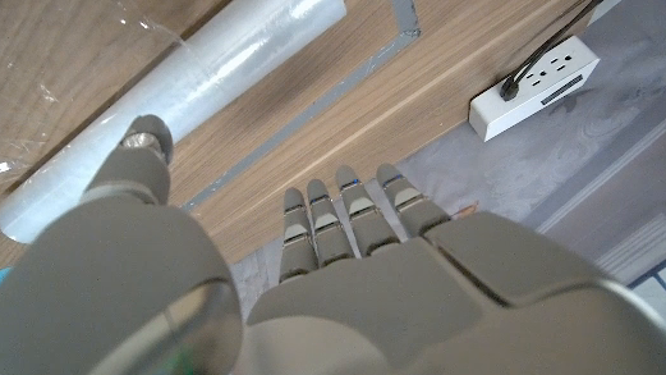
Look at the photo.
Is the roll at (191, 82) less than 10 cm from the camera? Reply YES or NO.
NO
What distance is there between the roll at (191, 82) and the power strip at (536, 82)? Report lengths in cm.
About 44.5 cm.
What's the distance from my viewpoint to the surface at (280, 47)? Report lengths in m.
Somewhere near 0.179 m.
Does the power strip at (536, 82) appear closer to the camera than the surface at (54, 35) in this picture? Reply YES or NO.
NO
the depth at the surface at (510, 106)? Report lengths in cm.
Depth: 42.8 cm.
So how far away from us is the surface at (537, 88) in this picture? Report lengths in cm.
Roughly 42.0 cm.
